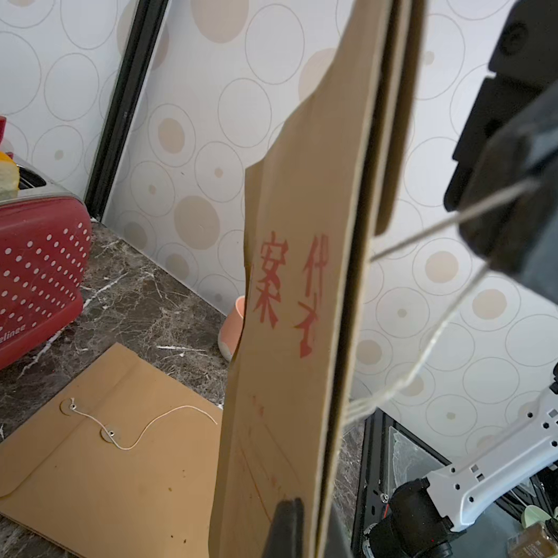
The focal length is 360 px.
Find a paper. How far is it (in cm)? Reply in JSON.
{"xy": [119, 505], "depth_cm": 38.7}
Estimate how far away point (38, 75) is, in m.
0.521
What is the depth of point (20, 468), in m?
0.358
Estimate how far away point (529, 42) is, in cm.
10.5
